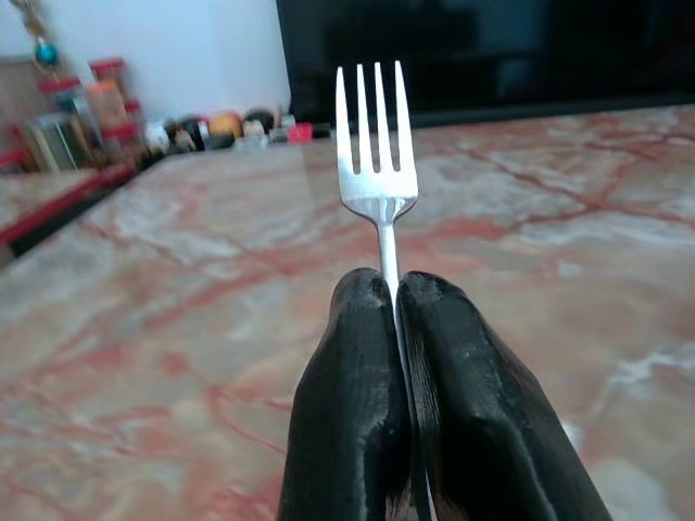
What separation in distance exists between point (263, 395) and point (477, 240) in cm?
21.8

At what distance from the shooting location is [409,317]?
0.254 ft

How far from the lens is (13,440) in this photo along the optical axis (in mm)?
236

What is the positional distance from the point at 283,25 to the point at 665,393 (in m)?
1.326

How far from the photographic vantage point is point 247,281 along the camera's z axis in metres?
0.358

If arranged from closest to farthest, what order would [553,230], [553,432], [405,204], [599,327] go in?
[553,432] < [405,204] < [599,327] < [553,230]

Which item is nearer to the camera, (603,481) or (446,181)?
(603,481)

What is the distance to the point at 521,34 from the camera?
1130 mm

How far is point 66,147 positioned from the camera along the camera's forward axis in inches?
51.71

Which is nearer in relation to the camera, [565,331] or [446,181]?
[565,331]

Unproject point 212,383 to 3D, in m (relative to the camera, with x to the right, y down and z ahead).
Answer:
(-0.080, 0.075, 0.256)

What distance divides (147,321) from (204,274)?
0.068m

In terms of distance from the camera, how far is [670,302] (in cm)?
26.6

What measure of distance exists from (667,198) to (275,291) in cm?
36.2

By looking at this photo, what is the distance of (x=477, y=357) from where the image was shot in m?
0.064

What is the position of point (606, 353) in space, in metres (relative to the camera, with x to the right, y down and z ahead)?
(0.137, 0.052, 0.233)

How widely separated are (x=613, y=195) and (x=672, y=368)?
0.801 ft

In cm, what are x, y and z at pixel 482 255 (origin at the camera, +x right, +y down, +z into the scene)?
(10.4, 0.0, 34.2)

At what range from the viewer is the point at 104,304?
1.169 ft

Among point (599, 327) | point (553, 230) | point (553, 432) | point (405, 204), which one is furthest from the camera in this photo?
point (553, 230)

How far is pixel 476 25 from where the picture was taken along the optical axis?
114.3 cm

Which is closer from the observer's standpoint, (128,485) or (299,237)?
(128,485)

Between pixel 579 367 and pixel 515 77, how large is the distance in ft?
3.758
